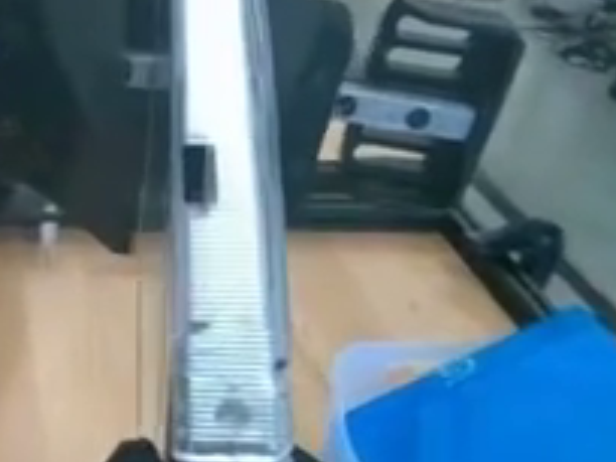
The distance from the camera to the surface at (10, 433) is 48.8 cm.
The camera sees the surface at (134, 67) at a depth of 23.2 cm.
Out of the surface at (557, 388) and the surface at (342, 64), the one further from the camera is the surface at (557, 388).
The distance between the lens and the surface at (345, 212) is 76.0 cm.
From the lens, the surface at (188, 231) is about 9.9 cm away.
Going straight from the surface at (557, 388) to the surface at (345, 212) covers 30.9 cm.
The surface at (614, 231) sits 301.5 cm from the camera.
